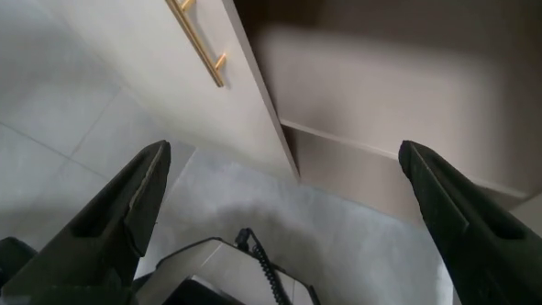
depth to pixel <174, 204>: 99 centimetres
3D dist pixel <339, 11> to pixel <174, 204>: 75 centimetres
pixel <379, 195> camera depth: 69 centimetres
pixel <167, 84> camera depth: 56 centimetres
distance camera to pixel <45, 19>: 52 centimetres
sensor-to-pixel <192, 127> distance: 74 centimetres
